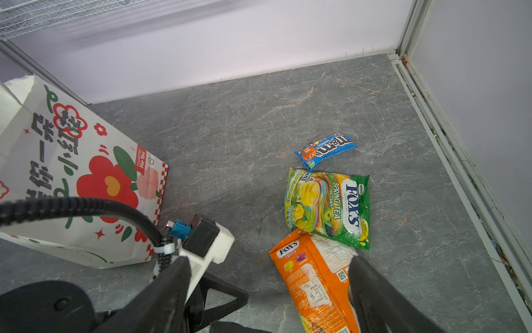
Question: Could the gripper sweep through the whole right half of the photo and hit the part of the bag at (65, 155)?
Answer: no

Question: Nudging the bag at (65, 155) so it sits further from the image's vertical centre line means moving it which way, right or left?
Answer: left

